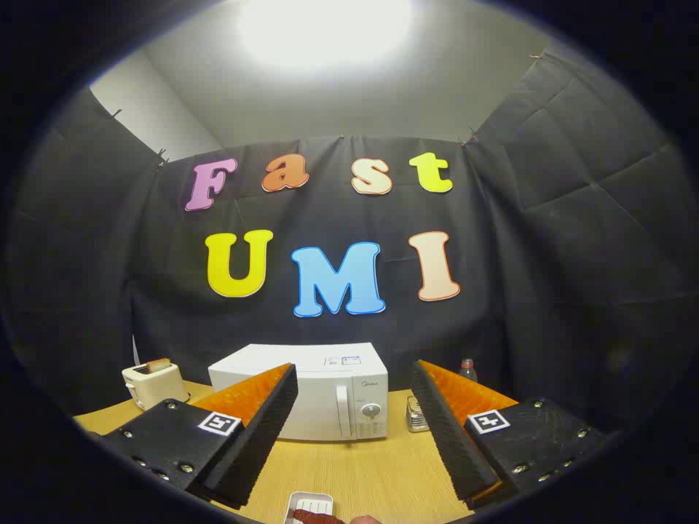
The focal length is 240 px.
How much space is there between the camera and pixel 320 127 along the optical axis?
209.3 centimetres

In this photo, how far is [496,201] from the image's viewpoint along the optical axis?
32.55 inches

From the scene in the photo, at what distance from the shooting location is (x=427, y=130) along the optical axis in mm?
2030

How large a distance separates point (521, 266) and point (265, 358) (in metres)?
0.849

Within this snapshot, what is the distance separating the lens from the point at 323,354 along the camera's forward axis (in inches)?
22.16

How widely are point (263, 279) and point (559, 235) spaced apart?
104.3cm

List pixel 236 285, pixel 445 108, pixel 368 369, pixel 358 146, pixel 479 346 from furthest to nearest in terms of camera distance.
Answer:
pixel 445 108, pixel 358 146, pixel 236 285, pixel 479 346, pixel 368 369

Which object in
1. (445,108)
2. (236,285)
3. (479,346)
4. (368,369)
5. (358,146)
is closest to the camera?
(368,369)

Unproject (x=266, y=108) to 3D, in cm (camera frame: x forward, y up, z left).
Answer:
(184.8, 183.2, 86.2)

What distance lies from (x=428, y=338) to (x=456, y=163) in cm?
95.0

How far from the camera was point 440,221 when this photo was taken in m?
0.903

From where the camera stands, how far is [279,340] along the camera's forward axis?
0.835 meters

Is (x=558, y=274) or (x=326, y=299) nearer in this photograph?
(x=558, y=274)

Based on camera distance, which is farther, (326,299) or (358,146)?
(358,146)

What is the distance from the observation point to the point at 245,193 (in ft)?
3.281

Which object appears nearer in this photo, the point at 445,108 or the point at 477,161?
the point at 477,161

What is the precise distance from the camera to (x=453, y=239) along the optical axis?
864 millimetres

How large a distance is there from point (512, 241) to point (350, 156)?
83.1 centimetres

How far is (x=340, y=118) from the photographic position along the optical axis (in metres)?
1.987

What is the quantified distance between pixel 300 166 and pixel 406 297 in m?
0.825

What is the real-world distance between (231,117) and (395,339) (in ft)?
9.202

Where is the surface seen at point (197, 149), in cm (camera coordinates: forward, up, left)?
(176.0, 130.4, 151.8)

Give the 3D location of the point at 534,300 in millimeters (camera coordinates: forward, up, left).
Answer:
(585, -133, -589)
